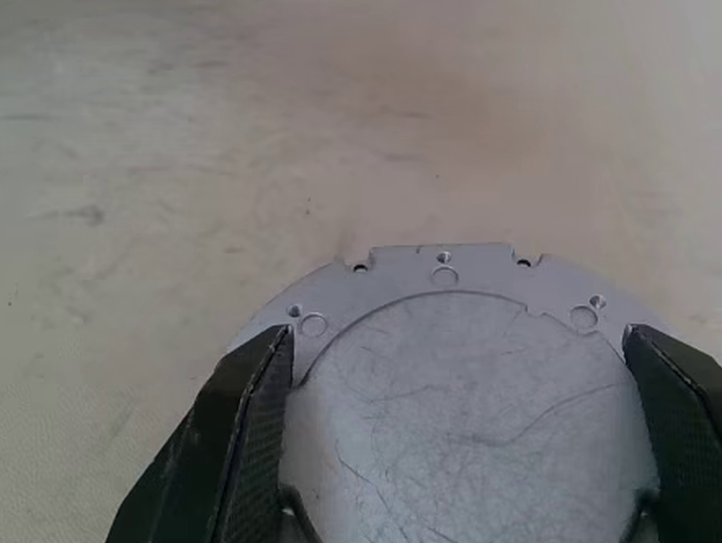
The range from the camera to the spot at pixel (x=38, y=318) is 14.7 cm.
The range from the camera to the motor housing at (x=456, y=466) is 9.2 cm.
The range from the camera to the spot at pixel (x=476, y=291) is 11.1 cm.
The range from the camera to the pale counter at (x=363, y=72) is 19.2 cm.
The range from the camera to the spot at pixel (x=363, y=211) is 16.0 cm.
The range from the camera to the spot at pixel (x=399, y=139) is 17.4 cm.
